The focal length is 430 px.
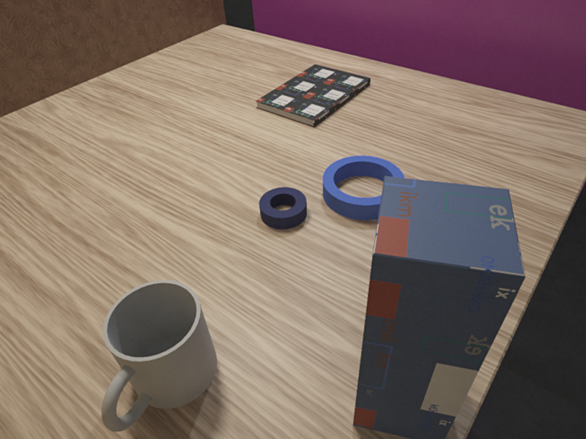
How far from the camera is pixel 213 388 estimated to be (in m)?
0.370

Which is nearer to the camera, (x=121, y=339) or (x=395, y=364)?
(x=395, y=364)

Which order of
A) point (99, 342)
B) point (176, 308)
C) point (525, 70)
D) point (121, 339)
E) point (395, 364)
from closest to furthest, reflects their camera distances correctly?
point (395, 364) < point (121, 339) < point (176, 308) < point (99, 342) < point (525, 70)

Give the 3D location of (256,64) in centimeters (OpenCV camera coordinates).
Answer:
(-7.5, -32.2, 88.1)

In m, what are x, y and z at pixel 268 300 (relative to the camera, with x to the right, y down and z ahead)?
(-0.025, 0.083, 0.437)

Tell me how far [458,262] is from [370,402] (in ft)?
0.516

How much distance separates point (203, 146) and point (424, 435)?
1.624 feet

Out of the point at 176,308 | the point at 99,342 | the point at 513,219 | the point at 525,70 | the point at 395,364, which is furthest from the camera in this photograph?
the point at 525,70

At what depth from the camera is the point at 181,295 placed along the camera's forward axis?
36.7cm

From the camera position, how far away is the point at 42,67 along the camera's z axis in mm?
782

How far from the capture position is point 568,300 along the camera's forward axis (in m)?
1.509

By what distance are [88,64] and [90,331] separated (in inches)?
24.95

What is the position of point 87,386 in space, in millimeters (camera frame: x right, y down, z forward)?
(-182, 148, 377)

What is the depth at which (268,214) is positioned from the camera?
0.506 metres

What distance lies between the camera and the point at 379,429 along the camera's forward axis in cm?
33.4

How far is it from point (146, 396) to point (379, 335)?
207 millimetres

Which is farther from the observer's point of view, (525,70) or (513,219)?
(525,70)

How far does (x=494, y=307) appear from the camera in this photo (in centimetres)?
20.9

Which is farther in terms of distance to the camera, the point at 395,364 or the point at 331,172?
the point at 331,172

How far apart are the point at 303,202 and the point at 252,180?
103 millimetres

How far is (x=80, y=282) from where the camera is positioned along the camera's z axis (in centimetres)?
46.7

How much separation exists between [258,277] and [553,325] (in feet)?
4.496

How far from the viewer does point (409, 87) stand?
0.771m
